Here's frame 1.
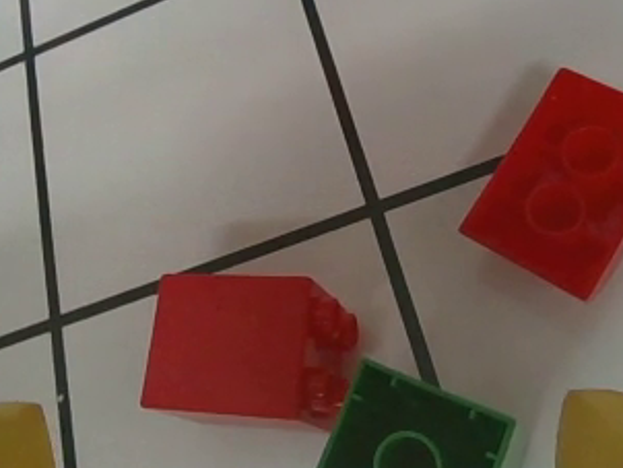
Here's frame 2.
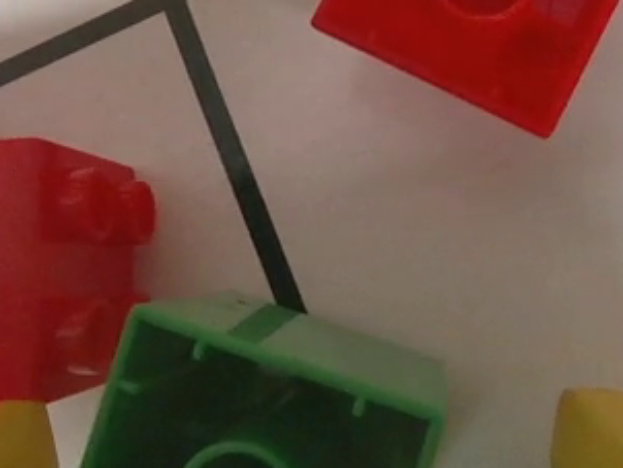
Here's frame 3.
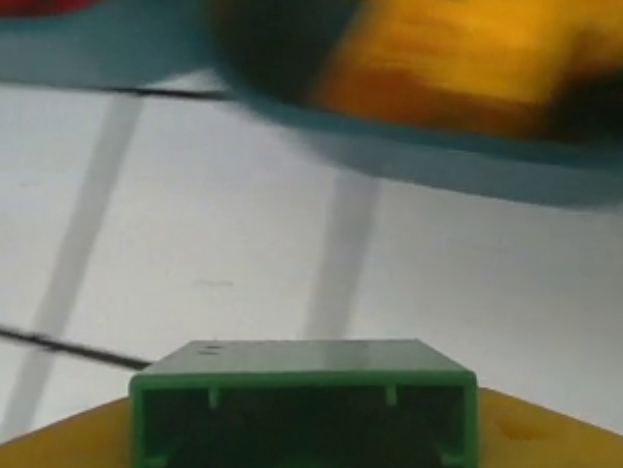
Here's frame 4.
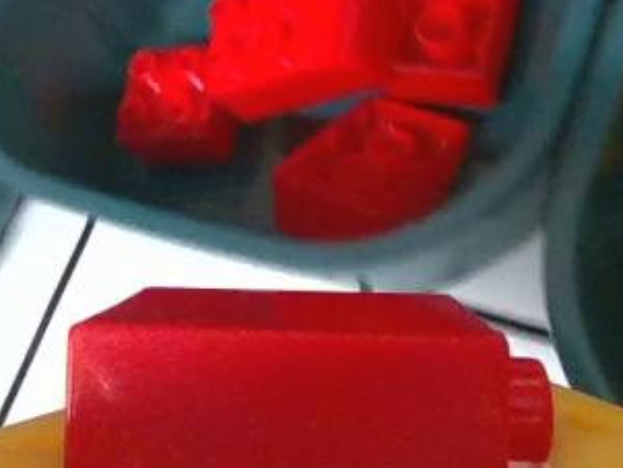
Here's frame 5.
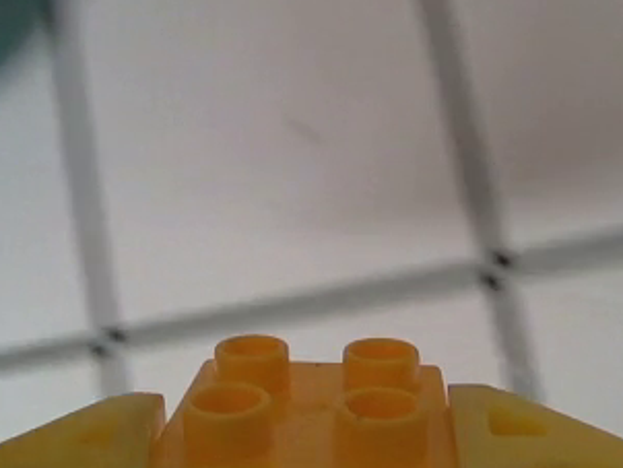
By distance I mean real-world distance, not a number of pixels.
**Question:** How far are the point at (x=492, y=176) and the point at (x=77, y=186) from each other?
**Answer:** I get 107 mm.

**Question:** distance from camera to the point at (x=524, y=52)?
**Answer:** Roughly 186 mm from the viewpoint.

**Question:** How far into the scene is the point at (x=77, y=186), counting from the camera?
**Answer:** About 215 mm.

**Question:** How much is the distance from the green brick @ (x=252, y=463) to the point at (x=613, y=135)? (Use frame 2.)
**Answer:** 68 mm

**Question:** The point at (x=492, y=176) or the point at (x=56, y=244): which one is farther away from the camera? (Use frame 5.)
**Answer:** The point at (x=56, y=244).

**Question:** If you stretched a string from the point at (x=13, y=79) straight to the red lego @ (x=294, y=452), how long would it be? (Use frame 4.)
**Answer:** Best guess: 192 mm.

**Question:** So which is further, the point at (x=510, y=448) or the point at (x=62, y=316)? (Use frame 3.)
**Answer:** the point at (x=62, y=316)

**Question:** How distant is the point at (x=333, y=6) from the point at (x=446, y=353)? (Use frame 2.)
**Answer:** Just about 51 mm.

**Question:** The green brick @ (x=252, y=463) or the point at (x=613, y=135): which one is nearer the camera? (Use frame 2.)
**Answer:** The green brick @ (x=252, y=463) is nearer.

